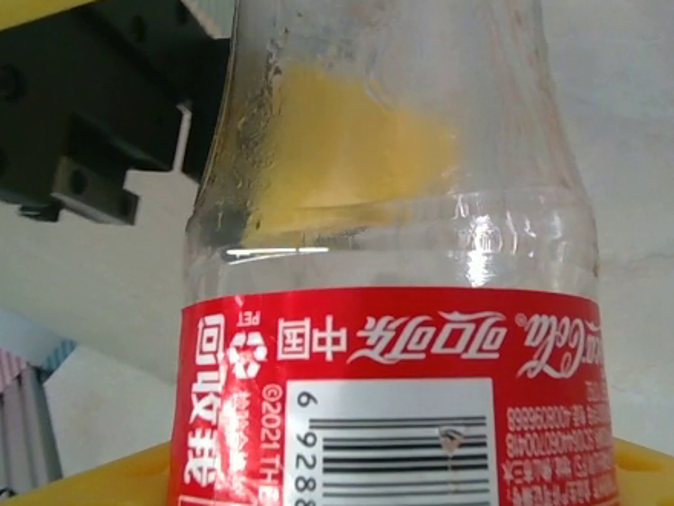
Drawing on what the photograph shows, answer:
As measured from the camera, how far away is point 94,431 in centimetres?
56.5

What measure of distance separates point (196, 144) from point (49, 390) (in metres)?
0.582

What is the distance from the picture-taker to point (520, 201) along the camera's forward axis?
0.217 ft

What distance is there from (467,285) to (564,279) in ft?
0.043

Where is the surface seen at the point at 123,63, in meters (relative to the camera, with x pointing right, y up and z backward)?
(-0.051, 0.046, -0.148)

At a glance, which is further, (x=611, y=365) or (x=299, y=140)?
(x=611, y=365)

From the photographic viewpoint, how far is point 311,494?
5.6 centimetres

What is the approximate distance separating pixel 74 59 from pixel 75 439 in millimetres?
528

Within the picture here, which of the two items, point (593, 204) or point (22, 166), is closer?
point (22, 166)

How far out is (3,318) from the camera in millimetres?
703

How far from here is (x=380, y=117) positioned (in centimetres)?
6.8

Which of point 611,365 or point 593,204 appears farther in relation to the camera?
point 593,204

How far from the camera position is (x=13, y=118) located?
0.115m

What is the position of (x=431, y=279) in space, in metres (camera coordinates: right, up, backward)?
(0.009, -0.003, -0.060)

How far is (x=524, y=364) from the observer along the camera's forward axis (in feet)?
0.195

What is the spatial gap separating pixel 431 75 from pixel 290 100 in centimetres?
1.7

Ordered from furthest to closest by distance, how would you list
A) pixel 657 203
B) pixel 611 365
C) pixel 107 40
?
pixel 657 203
pixel 611 365
pixel 107 40

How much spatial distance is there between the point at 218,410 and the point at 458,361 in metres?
0.025

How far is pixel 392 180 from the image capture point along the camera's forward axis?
65 millimetres

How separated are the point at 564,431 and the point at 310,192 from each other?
3.7cm

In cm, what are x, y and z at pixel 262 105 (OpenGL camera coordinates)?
(-0.9, 1.8, -7.5)

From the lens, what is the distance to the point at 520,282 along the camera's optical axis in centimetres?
6.2

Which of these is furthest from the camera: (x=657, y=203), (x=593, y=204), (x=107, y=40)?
(x=593, y=204)
